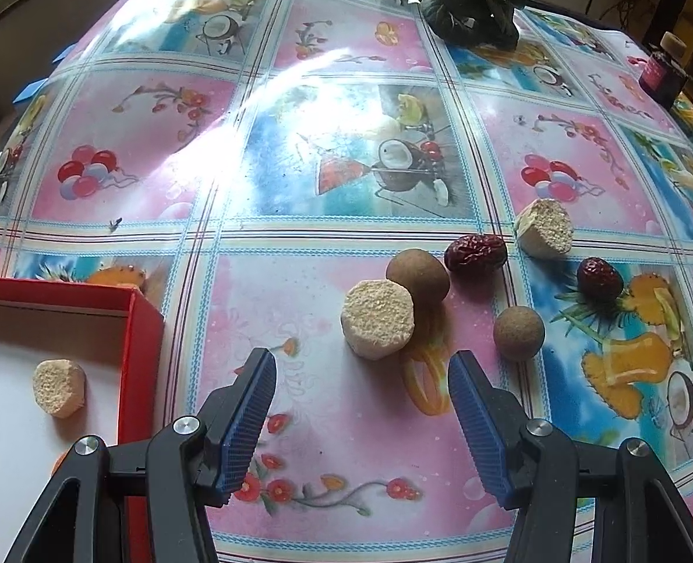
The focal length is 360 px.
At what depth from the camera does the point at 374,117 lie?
210mm

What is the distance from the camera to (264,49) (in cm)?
23.8

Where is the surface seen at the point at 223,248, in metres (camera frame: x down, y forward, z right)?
(-0.016, 0.165, -0.059)

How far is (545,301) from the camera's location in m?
0.15

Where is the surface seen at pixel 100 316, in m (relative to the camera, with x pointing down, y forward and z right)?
(0.017, 0.142, -0.118)

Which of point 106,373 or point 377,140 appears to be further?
point 377,140

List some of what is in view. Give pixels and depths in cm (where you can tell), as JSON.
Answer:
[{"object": "dark jar", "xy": [663, 72]}, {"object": "red box", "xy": [24, 299]}, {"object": "leafy green vegetable", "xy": [467, 2], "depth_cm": 25.0}]

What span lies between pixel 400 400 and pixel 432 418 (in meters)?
0.01

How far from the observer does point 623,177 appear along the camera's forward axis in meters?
0.20

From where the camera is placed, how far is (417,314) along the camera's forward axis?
0.494 feet

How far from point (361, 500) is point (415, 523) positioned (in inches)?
0.90

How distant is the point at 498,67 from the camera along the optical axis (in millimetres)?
255

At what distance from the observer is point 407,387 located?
0.448 feet

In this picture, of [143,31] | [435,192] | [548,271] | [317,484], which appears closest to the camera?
[317,484]

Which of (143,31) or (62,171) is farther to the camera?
(143,31)

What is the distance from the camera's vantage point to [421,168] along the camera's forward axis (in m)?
0.19

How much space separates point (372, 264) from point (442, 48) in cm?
24.1

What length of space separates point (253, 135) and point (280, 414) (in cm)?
16.1
